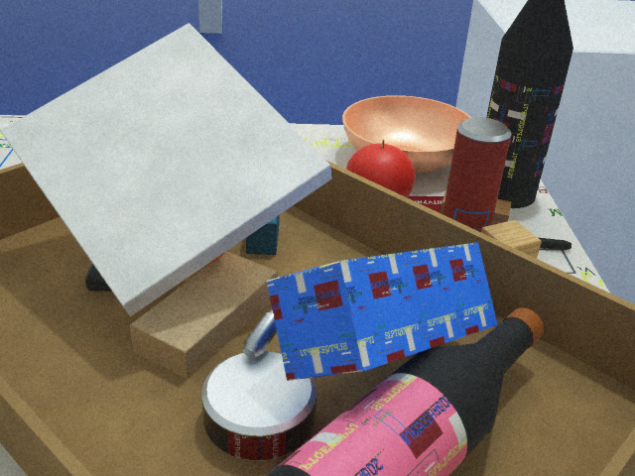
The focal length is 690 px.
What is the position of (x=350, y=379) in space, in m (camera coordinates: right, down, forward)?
(0.027, 0.117, 0.573)

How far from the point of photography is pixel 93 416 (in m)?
0.528

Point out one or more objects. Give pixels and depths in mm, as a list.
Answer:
- bottle (421, 411): 448 mm
- can (476, 172): 689 mm
- box (378, 308): 459 mm

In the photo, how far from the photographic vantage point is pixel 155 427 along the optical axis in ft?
1.710

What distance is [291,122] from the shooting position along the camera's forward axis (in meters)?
2.934

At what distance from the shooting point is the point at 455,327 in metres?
0.527

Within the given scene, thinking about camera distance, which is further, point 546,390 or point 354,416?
point 546,390

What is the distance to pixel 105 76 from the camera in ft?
2.157

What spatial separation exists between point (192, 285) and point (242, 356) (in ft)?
0.352

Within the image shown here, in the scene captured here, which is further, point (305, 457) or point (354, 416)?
point (354, 416)

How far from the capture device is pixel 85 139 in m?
0.621

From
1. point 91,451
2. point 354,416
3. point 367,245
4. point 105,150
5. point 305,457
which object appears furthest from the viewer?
point 367,245

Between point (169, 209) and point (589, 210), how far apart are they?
1418 mm

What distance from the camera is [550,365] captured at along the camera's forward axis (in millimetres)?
597

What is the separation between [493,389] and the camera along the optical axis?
490 millimetres

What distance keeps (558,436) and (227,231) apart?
30.4cm

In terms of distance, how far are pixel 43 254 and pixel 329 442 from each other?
1.344 feet

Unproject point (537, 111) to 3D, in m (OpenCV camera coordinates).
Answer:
(0.239, -0.138, 0.755)
